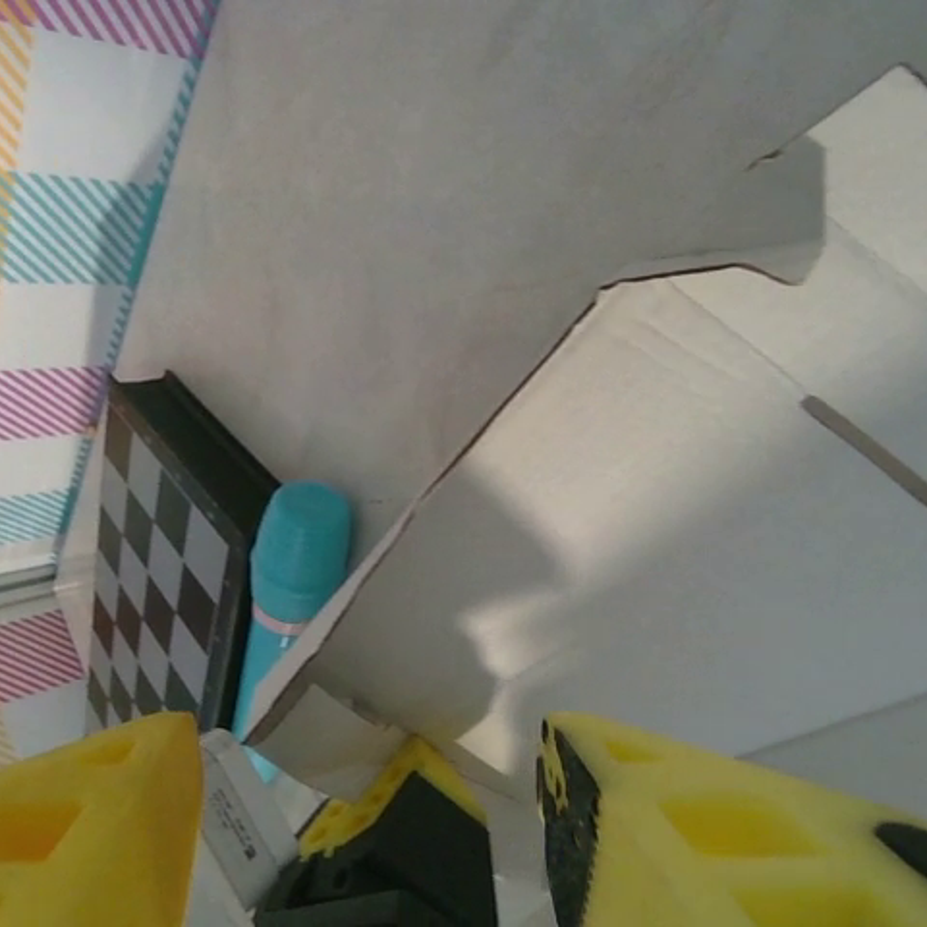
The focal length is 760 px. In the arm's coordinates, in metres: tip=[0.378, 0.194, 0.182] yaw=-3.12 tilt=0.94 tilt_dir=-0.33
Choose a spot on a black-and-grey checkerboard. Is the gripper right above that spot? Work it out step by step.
Black-and-grey checkerboard: pixel (184, 493)
Where the gripper would land: (878, 527)
Error right in the image ≈ -0.317 m
Error up in the image ≈ -0.036 m (measured parallel to the ground, though from here the point appears above the landing spot)
Image right, in the arm's axes = (cos(yaw), sin(yaw)) = (cos(-3.12), sin(-3.12)) = (-1.000, -0.022)
Image up, in the arm's axes = (-sin(yaw), cos(yaw)) = (0.022, -1.000)
Move = error right * image right + error up * image up = -0.317 * (-1.000, -0.022) + (-0.036) * (0.022, -1.000) = (0.316, 0.043) m
New position = tip + move = (0.378, 0.194) + (0.316, 0.043) = (0.694, 0.237) m
Distance to move = sqrt(0.316^2 + 0.043^2) = 0.319 m
Lined up (within 0.02 m)? 0.319 >= 0.02, so no
